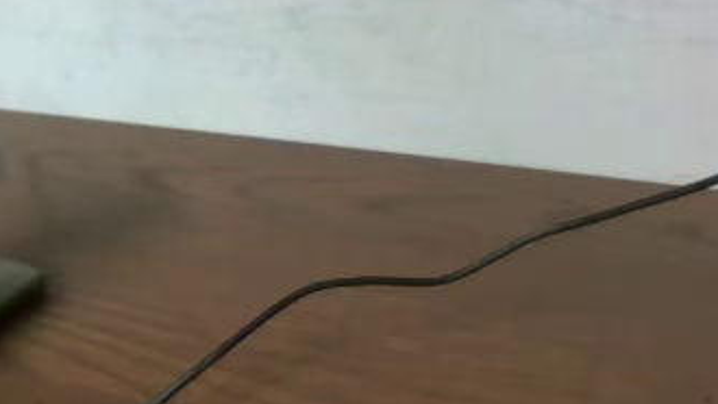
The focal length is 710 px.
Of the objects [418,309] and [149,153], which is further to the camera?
[149,153]

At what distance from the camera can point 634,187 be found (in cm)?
57.9

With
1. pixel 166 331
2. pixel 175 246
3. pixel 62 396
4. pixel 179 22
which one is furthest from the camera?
pixel 179 22

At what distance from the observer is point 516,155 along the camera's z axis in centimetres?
61.4

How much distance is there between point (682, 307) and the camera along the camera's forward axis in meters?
0.432

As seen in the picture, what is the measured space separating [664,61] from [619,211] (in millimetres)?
121

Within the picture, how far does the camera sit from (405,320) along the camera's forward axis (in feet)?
1.340

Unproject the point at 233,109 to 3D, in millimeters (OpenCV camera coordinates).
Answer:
(-117, -85, 652)

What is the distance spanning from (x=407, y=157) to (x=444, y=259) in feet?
0.549

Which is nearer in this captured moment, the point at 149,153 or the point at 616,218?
the point at 616,218

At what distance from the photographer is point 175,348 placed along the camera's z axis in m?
0.376

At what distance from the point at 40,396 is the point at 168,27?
38.6 cm

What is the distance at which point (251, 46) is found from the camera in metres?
0.620

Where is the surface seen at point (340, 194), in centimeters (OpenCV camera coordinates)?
(-1.5, -0.5, 55.3)

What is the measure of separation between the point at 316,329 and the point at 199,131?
0.328 meters

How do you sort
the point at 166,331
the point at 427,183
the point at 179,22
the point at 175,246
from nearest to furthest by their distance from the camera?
the point at 166,331
the point at 175,246
the point at 427,183
the point at 179,22

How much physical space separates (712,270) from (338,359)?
0.262 m

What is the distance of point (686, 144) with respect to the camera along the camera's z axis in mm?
579

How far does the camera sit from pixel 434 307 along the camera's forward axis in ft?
1.381

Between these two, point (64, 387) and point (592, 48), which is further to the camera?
point (592, 48)

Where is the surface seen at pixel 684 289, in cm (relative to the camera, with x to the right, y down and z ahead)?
(20.0, 5.5, 45.0)

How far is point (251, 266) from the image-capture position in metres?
0.453

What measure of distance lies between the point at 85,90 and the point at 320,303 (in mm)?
393
